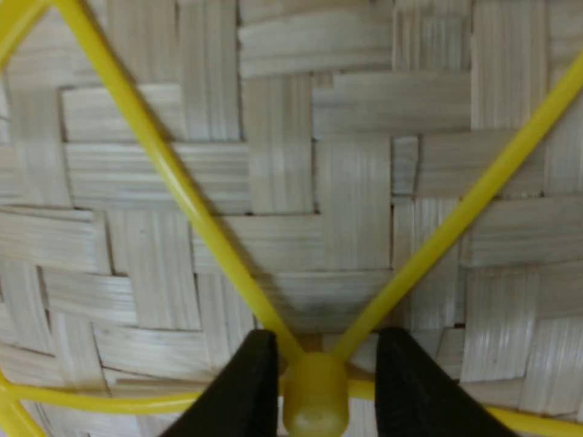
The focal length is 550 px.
### How far is the lid seen at column 316, row 397 from me, looking through this camera?
11.8 cm

### Compared with the point at column 245, row 45, is the point at column 101, row 323 closer to the camera? Reply YES or NO.
NO

### Work out whether the point at column 574, row 53 or the point at column 446, row 320 is the more distant one.
the point at column 446, row 320

